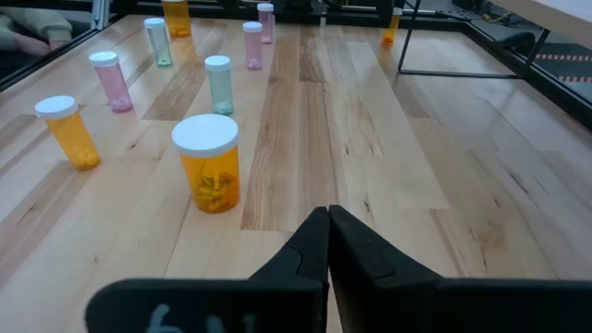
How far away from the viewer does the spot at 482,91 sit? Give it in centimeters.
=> 43.9 centimetres.
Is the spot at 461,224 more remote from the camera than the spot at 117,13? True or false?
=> False.
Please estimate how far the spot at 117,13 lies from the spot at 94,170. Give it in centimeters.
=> 51.9 centimetres.
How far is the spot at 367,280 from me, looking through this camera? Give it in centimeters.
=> 6.1 centimetres.
